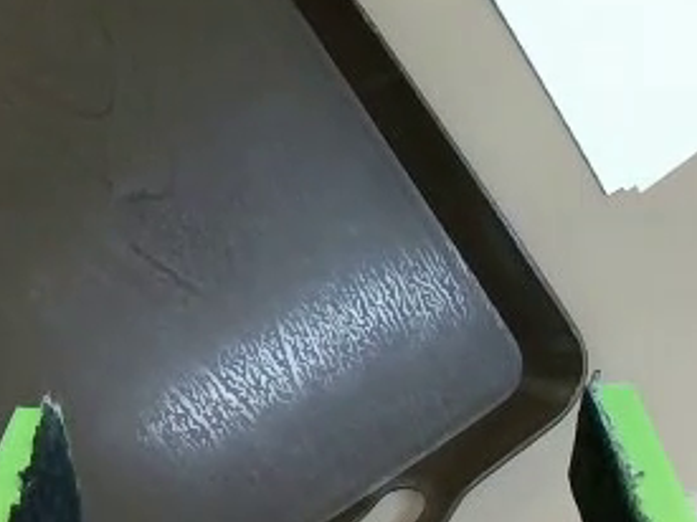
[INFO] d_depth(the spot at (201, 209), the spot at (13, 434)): 11.5in
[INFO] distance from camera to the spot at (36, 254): 15.9in
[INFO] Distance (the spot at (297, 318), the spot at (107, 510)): 4.9in
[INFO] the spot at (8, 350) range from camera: 15.4in
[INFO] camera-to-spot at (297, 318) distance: 16.6in
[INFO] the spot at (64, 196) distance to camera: 16.2in
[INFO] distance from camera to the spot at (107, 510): 15.2in
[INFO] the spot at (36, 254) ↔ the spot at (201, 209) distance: 3.1in
